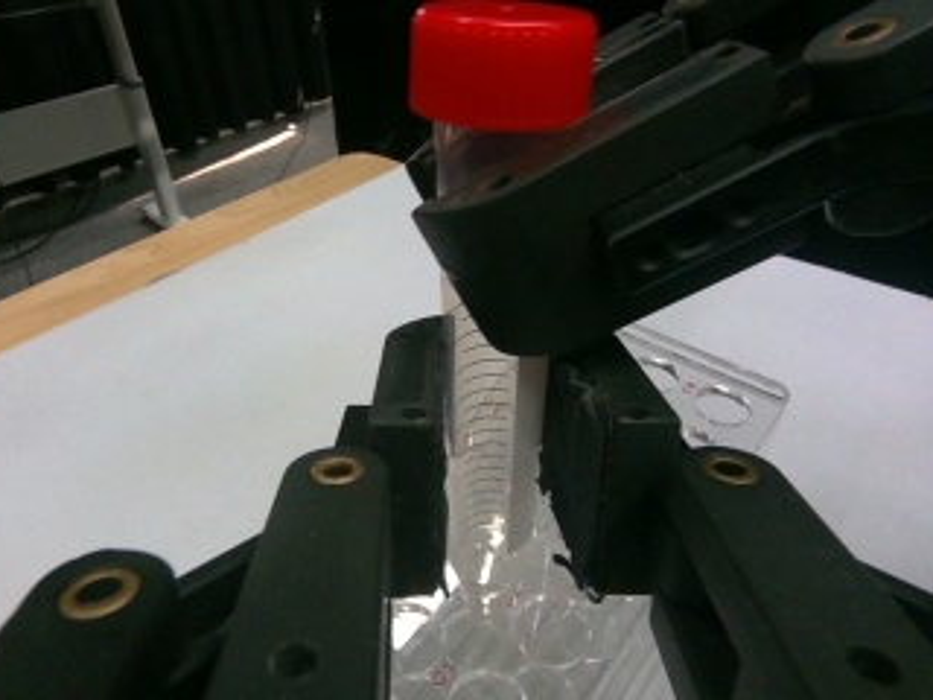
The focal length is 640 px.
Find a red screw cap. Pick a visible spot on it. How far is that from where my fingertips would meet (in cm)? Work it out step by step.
Where the fingertips would meet: pixel (491, 393), depth ≈ 11.4 cm
Red screw cap: pixel (502, 53), depth ≈ 6.7 cm
Forward = object depth - fingertip depth = 6.7 - 11.4 = -4.7 cm
Right of the fingertips ≈ -0.3 cm
Down from the fingertips ≈ -3.9 cm
Total distance = √(forward² + right² + down²) = √((-4.7)² + (-0.3)² + (-3.9)²) = 6.1 cm
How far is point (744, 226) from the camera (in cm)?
7.1
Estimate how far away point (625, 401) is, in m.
0.07
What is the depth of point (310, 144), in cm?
225.4
